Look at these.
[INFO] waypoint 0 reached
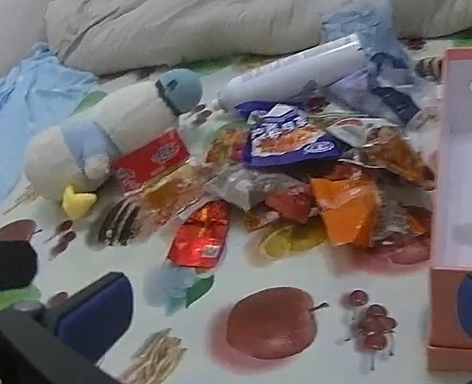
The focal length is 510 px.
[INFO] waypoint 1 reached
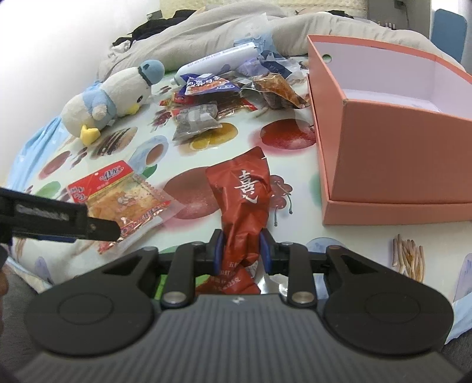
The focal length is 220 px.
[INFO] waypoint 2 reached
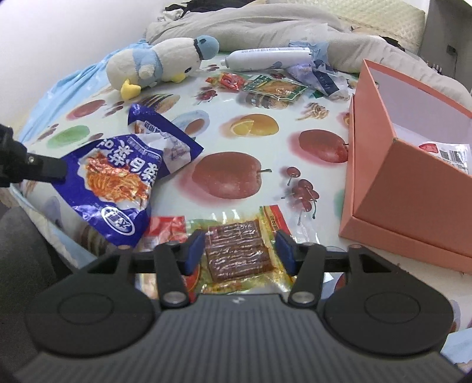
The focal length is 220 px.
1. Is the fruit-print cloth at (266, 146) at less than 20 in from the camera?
Yes
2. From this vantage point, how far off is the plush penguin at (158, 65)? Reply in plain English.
Somewhere near 15.7 in.
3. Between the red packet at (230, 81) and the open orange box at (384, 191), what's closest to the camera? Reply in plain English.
The open orange box.
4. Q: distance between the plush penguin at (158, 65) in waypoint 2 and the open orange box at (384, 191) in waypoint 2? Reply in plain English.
18.2 in or so.
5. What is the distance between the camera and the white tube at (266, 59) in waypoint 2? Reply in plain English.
Approximately 18.9 in.
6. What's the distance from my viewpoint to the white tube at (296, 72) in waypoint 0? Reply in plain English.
About 27.3 in.
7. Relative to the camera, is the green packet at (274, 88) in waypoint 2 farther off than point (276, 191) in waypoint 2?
Yes
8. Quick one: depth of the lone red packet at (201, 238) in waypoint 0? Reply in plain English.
21.9 in from the camera.
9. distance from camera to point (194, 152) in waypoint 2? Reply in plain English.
It's 10.6 in away.
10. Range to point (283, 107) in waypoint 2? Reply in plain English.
Close to 15.1 in.
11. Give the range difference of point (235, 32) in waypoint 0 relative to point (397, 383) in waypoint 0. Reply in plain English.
by 19.3 in
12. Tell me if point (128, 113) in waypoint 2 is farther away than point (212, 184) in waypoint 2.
Yes
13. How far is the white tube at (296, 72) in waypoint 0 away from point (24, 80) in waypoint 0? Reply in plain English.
It comes to 28.3 in.
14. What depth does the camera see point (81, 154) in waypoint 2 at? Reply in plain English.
Its depth is about 6.4 in.
